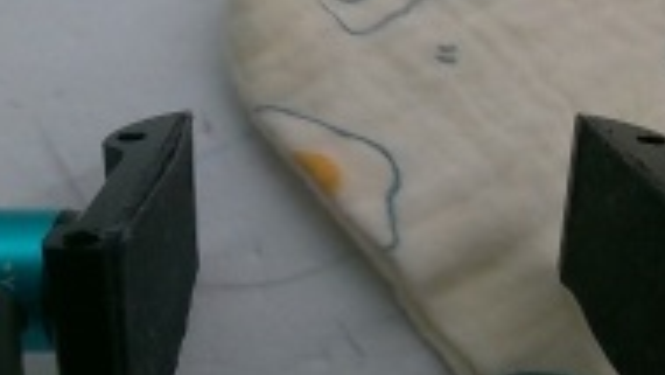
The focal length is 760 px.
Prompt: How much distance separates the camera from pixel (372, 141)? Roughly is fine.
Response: 12cm or so.

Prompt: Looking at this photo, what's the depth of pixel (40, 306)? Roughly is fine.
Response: 7cm, roughly.

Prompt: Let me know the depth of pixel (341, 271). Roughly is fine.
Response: About 11cm.

